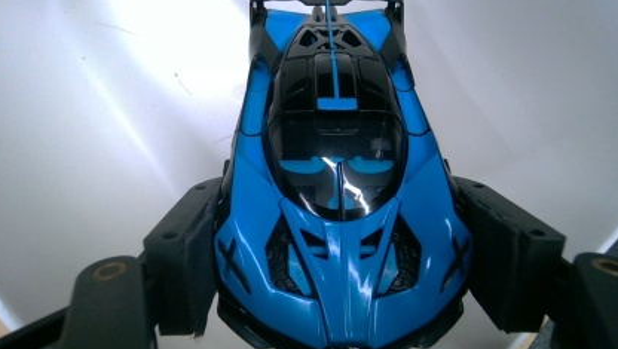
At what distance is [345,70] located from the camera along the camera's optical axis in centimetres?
8.1

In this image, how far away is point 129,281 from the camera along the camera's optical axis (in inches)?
2.20

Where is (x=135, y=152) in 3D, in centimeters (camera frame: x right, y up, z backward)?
(-11.0, 1.4, -20.4)

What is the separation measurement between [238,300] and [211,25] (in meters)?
0.207

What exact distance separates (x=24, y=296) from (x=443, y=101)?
0.309 m

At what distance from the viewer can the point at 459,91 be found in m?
0.264

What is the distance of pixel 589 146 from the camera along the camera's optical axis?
11.45 inches

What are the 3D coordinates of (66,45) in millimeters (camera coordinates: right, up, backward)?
(-152, 81, -199)

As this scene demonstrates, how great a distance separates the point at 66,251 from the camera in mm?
190

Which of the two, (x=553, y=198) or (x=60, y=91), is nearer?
(x=60, y=91)

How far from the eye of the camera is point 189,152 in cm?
21.1

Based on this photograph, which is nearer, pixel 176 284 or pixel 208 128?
pixel 176 284

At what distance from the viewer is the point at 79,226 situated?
19.3 cm

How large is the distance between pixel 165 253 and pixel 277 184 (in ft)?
0.089

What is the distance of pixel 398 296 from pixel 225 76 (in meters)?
0.195

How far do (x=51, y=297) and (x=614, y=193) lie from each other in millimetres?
443

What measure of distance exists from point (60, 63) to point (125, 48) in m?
0.039

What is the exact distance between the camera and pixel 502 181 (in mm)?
266

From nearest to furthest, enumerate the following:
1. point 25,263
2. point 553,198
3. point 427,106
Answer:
point 25,263 → point 427,106 → point 553,198

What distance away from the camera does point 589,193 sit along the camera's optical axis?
0.939 feet

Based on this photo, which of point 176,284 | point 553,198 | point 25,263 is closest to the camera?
point 176,284

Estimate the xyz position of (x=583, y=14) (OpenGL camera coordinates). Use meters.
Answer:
(0.257, 0.151, -0.302)
